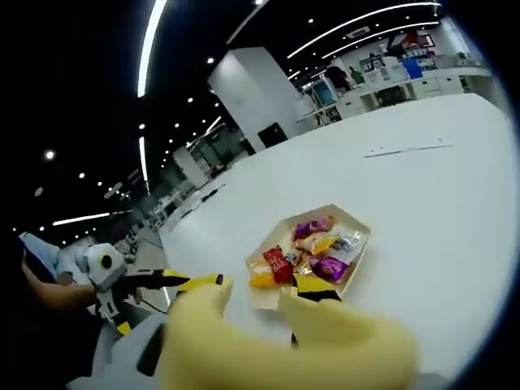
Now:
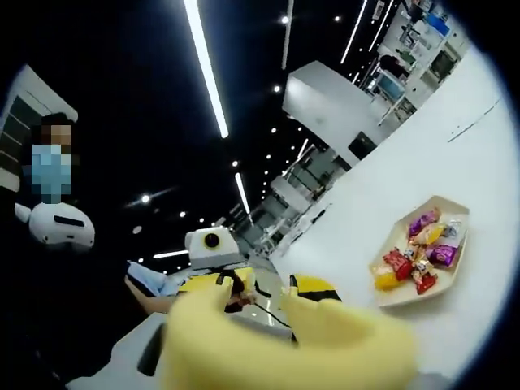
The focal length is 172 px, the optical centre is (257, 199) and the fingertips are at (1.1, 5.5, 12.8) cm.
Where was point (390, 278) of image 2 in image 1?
[267, 278]
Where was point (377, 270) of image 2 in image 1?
[254, 266]
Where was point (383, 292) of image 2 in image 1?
[258, 292]
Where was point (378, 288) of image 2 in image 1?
[253, 286]
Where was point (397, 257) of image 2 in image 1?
[278, 257]
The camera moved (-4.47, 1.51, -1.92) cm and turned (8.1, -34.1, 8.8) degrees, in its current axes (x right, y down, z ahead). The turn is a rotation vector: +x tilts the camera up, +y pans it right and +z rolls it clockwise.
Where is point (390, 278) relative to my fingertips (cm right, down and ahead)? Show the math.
Match in image 1: (267, 278)
Lens distortion: too large to triangulate
Estimated depth ≈ 19.3 cm
Right of the camera ≈ 21.3 cm
Down from the camera ≈ 12.6 cm
From the fingertips = (right, down, depth) - fingertips = (21.3, 12.6, 19.3) - (1.1, 5.5, 12.8) = (20.2, 7.1, 6.5) cm
Between the fingers? no
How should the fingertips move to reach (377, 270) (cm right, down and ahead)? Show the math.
Match in image 1: (254, 266)
Lens distortion: too large to triangulate
Estimated depth ≈ 23.9 cm
Right of the camera ≈ 21.8 cm
Down from the camera ≈ 12.8 cm
From the fingertips = (right, down, depth) - fingertips = (21.8, 12.8, 23.9) - (1.1, 5.5, 12.8) = (20.7, 7.3, 11.1) cm
Between the fingers? no
